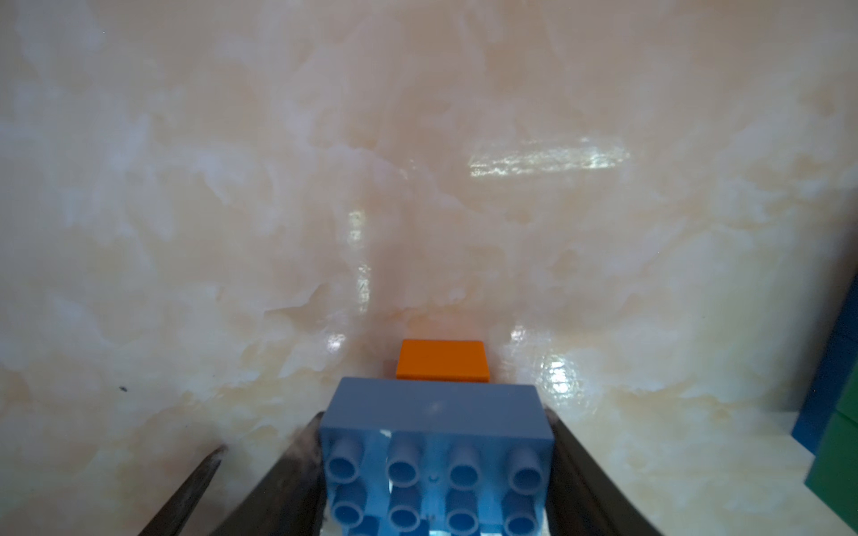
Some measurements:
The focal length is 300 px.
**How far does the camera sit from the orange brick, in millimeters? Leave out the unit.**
111

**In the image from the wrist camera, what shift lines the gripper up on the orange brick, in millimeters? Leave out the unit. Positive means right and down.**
-1, -10

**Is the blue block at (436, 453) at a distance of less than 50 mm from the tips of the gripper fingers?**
Yes

